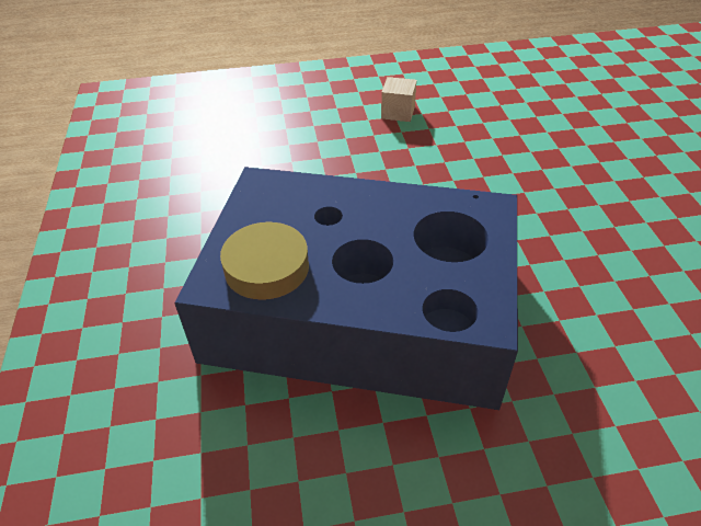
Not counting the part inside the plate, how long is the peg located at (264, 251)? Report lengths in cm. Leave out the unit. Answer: 1.5
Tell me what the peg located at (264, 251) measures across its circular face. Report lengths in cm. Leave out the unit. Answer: 5.4
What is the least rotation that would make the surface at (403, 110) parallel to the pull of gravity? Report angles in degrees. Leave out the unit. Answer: 0
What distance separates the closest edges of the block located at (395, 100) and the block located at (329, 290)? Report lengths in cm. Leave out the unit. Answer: 18.0
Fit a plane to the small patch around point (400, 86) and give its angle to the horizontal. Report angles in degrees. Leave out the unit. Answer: 0
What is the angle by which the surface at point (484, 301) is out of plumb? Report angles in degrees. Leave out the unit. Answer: 90
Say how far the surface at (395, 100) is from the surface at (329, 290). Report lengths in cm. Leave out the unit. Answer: 29.6
